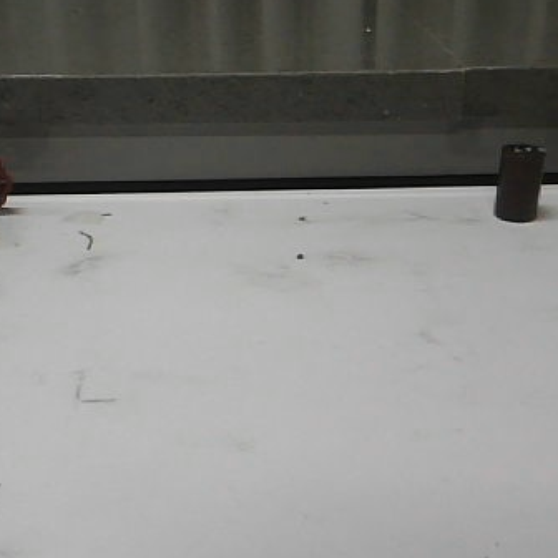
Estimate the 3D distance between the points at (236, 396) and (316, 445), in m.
0.055
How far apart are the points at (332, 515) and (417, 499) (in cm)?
3.8
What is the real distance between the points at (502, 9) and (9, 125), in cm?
94.8
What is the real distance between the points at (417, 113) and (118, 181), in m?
0.244
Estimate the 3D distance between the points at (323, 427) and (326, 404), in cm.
1.7
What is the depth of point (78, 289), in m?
0.513
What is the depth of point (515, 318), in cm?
47.4
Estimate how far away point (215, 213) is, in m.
0.627
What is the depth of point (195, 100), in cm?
62.3
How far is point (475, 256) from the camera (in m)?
0.546
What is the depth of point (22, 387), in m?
0.415
